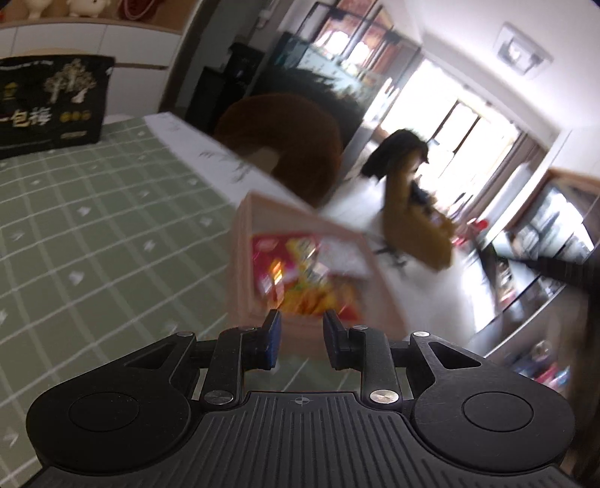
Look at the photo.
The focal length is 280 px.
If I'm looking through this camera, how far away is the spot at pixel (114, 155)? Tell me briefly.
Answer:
Close to 37.9 centimetres.
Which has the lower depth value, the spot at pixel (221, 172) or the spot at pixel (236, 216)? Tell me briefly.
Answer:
That would be the spot at pixel (236, 216).
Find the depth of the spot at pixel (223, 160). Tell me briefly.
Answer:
I'd say 53.7 centimetres.
